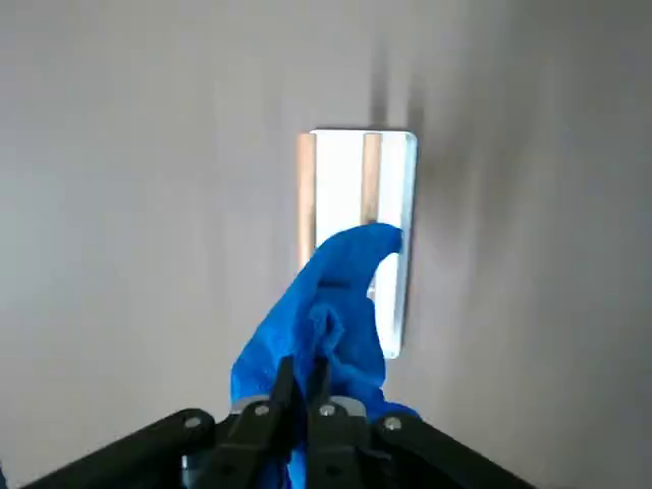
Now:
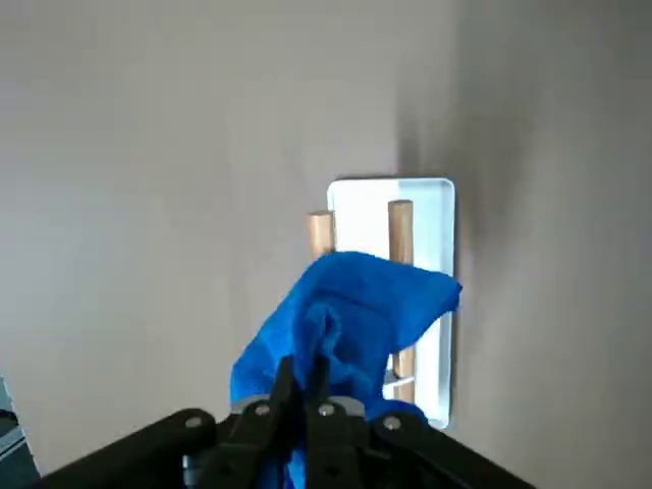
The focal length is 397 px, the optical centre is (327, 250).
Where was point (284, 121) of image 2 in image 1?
[274, 73]
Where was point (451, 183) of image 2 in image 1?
[415, 137]
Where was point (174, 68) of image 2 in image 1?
[175, 16]
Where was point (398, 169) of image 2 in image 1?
[371, 121]
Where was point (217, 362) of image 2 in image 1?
[192, 300]
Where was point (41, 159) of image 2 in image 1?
[28, 94]
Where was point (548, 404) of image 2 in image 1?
[483, 333]
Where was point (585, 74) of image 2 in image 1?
[523, 51]
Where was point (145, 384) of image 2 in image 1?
[116, 324]
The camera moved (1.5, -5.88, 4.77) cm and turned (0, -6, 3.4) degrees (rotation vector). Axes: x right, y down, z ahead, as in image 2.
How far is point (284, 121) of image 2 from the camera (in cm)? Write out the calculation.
Same point in image 1: (274, 73)
Lens distortion: small
Corrected for the turn = (274, 73) rotated by (0, 6, -3.4) degrees = (306, 77)
Shift in y = 77 - 121 = -44 px
Pixels from centre = 77 - 250 = -173 px
Depth = (focal length * move down - pixels from centre * move ahead) / shift = (397 * (-5.88) - (-173) * 4.77) / (-44) = (-2334.36 - (-825.21)) / (-44) = -1509.15 / (-44) = 34.3 cm
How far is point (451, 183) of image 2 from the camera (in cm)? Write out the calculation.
Same point in image 1: (415, 137)
Lens distortion: small
Corrected for the turn = (415, 137) rotated by (0, 6, -3.4) degrees = (453, 127)
Shift in y = 127 - 183 = -56 px
Pixels from centre = 127 - 250 = -123 px
Depth = (focal length * move down - pixels from centre * move ahead) / shift = (397 * (-5.88) - (-123) * 4.77) / (-56) = (-2334.36 - (-586.71)) / (-56) = -1747.65 / (-56) = 31.2 cm
